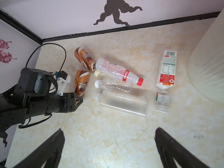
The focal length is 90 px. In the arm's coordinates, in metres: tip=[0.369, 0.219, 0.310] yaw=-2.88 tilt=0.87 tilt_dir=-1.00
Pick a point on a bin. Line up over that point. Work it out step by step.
Bin: at (218, 65)
Where the gripper would land: (133, 120)
Offset right in the image ≈ 0.201 m
Offset up in the image ≈ 0.111 m
Image right, in the arm's axes = (cos(yaw), sin(yaw)) = (cos(-2.88), sin(-2.88)) = (-0.966, -0.259)
Image up, in the arm's axes = (-sin(yaw), cos(yaw)) = (0.259, -0.966)
Move = offset right · image right + offset up · image up = 0.201 · (-0.966, -0.259) + 0.111 · (0.259, -0.966) = (-0.165, -0.159) m
Goal = tip + move = (0.369, 0.219) + (-0.165, -0.159) = (0.204, 0.060) m
Length of the move = √((-0.165)² + (-0.159)²) = 0.229 m
Already lined up (within 0.02 m)? 0.229 ≥ 0.02, so no
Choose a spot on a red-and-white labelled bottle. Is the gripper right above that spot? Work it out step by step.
Red-and-white labelled bottle: at (167, 68)
Where the gripper would land: (133, 120)
Offset right in the image ≈ 0.129 m
Offset up in the image ≈ 0.154 m
Image right, in the arm's axes = (cos(yaw), sin(yaw)) = (cos(-2.88), sin(-2.88)) = (-0.966, -0.259)
Image up, in the arm's axes = (-sin(yaw), cos(yaw)) = (0.259, -0.966)
Move = offset right · image right + offset up · image up = 0.129 · (-0.966, -0.259) + 0.154 · (0.259, -0.966) = (-0.085, -0.182) m
Goal = tip + move = (0.369, 0.219) + (-0.085, -0.182) = (0.284, 0.037) m
Length of the move = √((-0.085)² + (-0.182)²) = 0.201 m
Lined up (within 0.02 m)? 0.201 ≥ 0.02, so no
